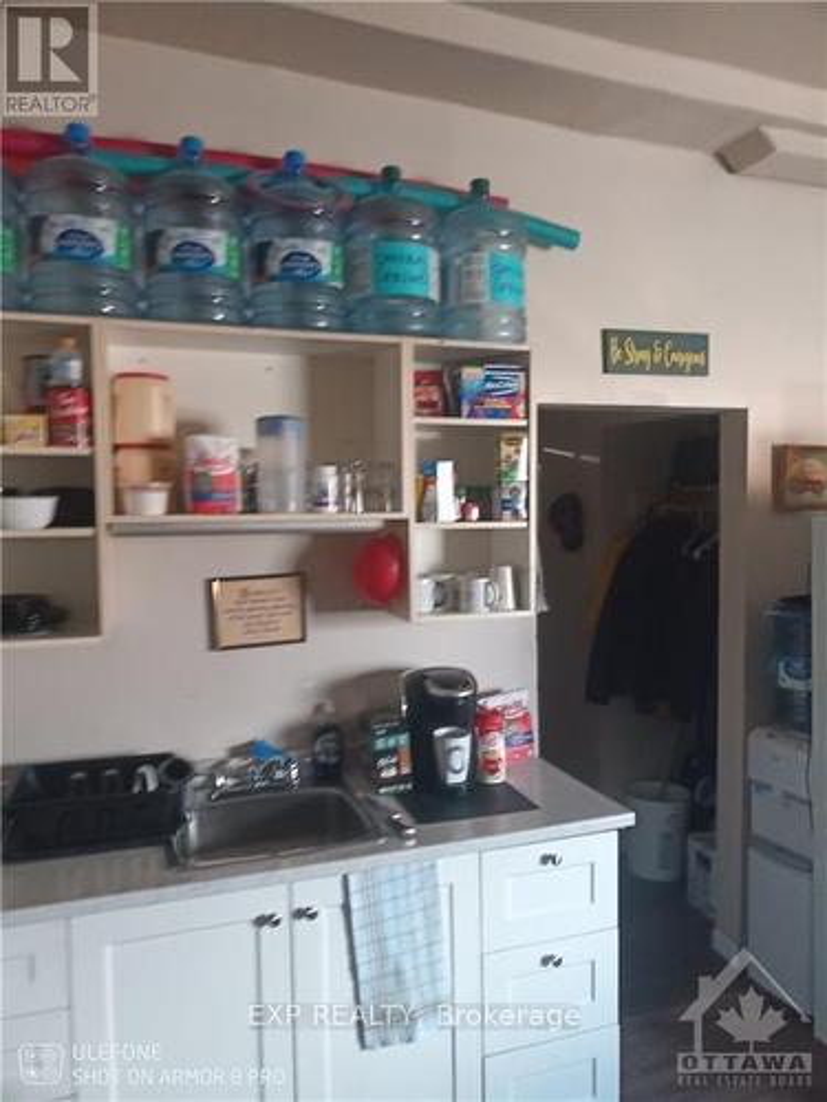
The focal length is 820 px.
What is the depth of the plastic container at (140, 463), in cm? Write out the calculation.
Endpoints: (113, 465), (174, 465)
Physical span ≈ 12.5 cm
Span in pixels = 174 - 113 = 61 px
Distance = focal length · physical span / span in pixels = 820 · 12.5 / 61 = 168.0 cm
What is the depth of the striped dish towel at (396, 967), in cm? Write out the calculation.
Endpoints: (390, 863), (408, 1044)
Physical span ≈ 35.0 cm
Span in pixels = √((408 - 390)² + (1044 - 863)²) = 182 px
Distance = focal length · physical span / span in pixels = 820 · 35.0 / 182 = 157.7 cm
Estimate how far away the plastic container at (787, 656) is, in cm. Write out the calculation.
Endpoints: (790, 596), (790, 729)
Physical span ≈ 37.4 cm
Span in pixels = 729 - 596 = 133 px
Distance = focal length · physical span / span in pixels = 820 · 37.4 / 133 = 230.6 cm
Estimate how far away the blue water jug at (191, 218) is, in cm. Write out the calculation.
Endpoints: (192, 136), (191, 322)
Physical span ≈ 38.5 cm
Span in pixels = √((192 - 191)² + (322 - 136)²) = 186 px
Distance = focal length · physical span / span in pixels = 820 · 38.5 / 186 = 169.7 cm
